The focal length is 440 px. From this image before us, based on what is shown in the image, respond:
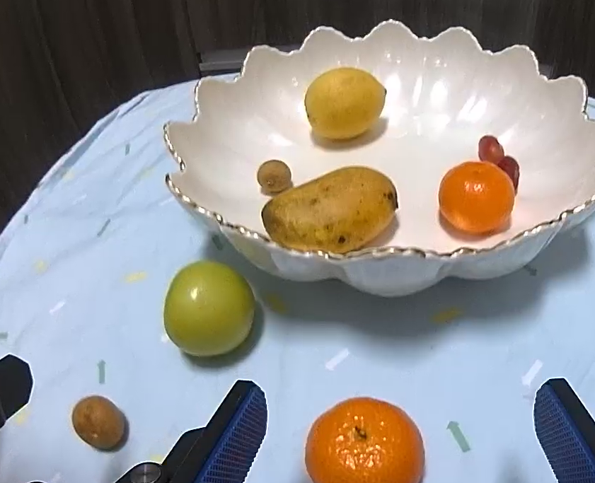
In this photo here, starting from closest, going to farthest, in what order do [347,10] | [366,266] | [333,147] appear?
[366,266] → [333,147] → [347,10]

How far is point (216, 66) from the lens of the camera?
0.712 meters

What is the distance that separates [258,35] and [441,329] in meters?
0.600

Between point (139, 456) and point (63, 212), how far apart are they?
0.226 meters

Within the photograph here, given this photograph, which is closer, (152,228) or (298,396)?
(298,396)

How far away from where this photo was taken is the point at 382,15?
57.2 centimetres

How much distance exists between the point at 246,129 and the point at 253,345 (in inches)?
6.86

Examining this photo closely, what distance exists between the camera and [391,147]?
319mm

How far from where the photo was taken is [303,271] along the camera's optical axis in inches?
7.80

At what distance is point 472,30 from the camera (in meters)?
0.542

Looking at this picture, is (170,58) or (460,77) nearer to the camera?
(460,77)

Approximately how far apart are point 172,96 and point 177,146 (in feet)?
0.751

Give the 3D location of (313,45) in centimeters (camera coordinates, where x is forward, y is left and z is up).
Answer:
(35.6, -0.7, 17.0)

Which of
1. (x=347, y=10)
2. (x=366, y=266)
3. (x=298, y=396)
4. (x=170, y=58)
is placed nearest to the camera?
(x=366, y=266)

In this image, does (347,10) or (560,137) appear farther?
(347,10)

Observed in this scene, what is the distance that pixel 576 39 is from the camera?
1.594ft

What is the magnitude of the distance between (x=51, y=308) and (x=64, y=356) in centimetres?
4.4

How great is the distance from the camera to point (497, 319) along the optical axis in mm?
207

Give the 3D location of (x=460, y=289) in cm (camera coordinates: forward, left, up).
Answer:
(22.6, -8.9, -2.6)

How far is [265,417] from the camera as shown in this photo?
115 millimetres

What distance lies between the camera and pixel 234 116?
0.323m

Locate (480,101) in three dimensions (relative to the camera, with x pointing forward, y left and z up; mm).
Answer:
(319, -142, 116)

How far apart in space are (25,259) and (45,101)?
68.6cm
